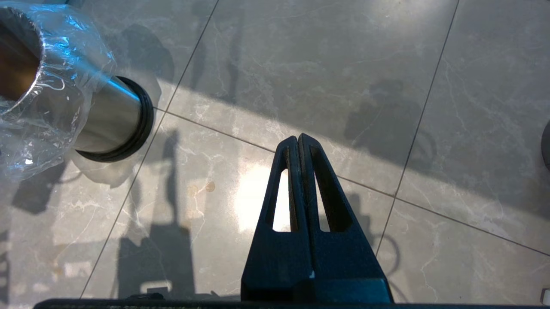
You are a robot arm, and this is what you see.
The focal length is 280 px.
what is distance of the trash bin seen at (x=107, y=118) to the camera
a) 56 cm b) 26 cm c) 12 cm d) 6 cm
a)
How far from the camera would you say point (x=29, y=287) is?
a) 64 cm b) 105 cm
a)
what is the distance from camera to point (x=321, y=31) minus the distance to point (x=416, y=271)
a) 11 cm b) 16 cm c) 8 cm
a)
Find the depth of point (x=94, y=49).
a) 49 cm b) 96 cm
a)
